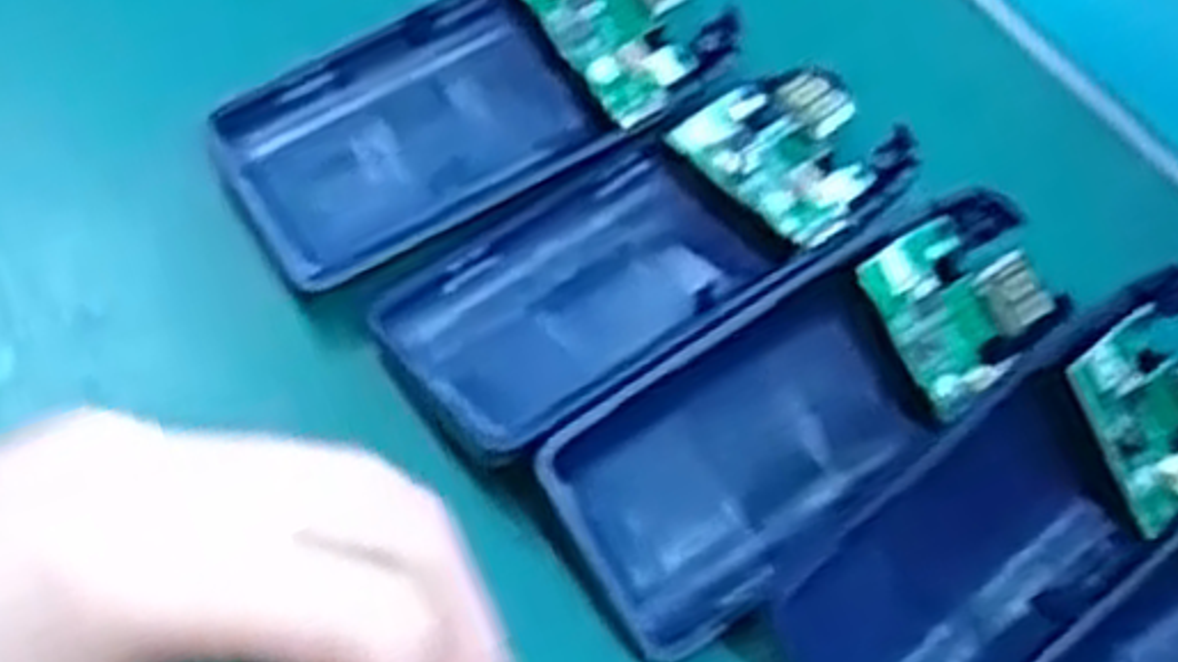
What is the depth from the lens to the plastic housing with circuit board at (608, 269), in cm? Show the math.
Edge pixels: (414, 408), (855, 103)
Real size parallel to the image plane: about 10.0 cm
Size in the image = sqrt((855 - 414)^2 + (408 - 103)^2) = 536 px
Focal length: about 1710 px
Distance from the camera = focal length * real size / size in the image = 1710 * 10.0 / 536 = 31.9 cm
